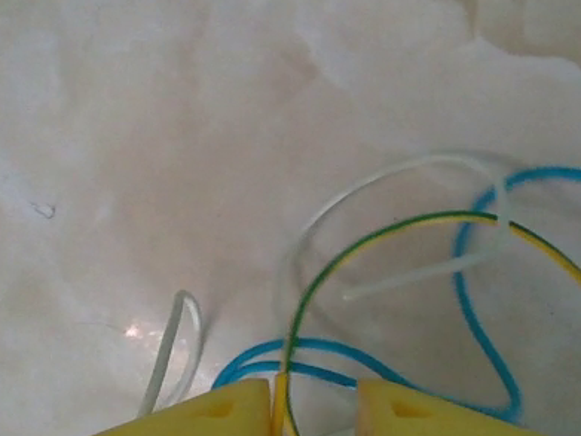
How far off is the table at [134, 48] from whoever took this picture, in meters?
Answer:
The table at [134, 48] appears at a camera distance of 0.142 meters.
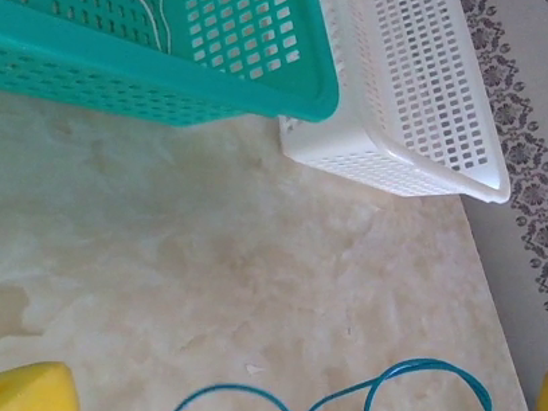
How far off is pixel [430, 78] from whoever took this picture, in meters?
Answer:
Pixel [430, 78] appears at a camera distance of 0.574 meters.
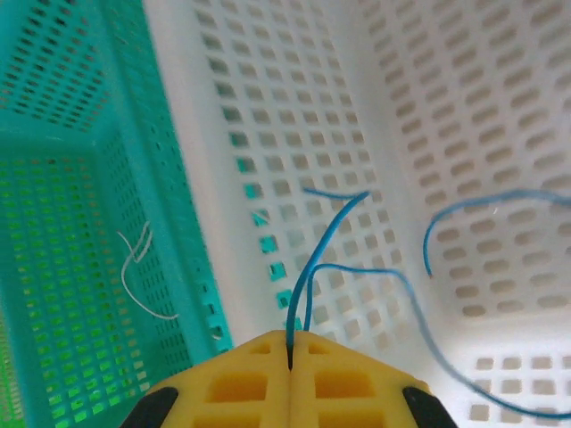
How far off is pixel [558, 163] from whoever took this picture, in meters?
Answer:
Pixel [558, 163] appears at a camera distance of 0.144 meters.
